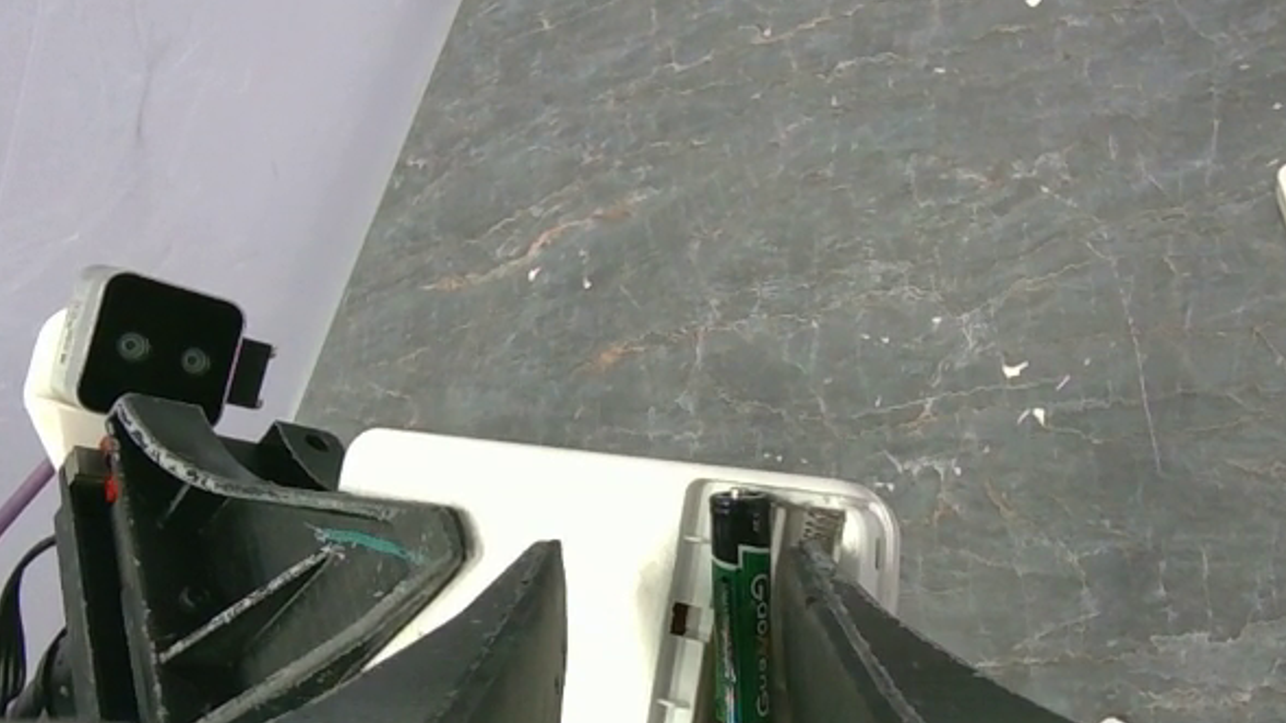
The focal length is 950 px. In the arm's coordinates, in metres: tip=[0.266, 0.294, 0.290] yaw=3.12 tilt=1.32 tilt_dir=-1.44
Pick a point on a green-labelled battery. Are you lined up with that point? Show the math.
Green-labelled battery: pixel (739, 505)
Spot straight below the gripper: (703, 572)
Gap right in the image ≈ 0.011 m
Gap up in the image ≈ 0.008 m
Image right, in the arm's axes = (cos(yaw), sin(yaw)) = (cos(3.12), sin(3.12)) = (-1.000, 0.022)
Image up, in the arm's axes = (-sin(yaw), cos(yaw)) = (-0.022, -1.000)
Move = gap right × image right + gap up × image up = 0.011 × (-1.000, 0.022) + 0.008 × (-0.022, -1.000) = (-0.011, -0.008) m
Goal = tip + move = (0.266, 0.294) + (-0.011, -0.008) = (0.255, 0.286) m
Length of the move = √((-0.011)² + (-0.008)²) = 0.014 m
Lined up (within 0.02 m)? 0.014 < 0.02, so yes
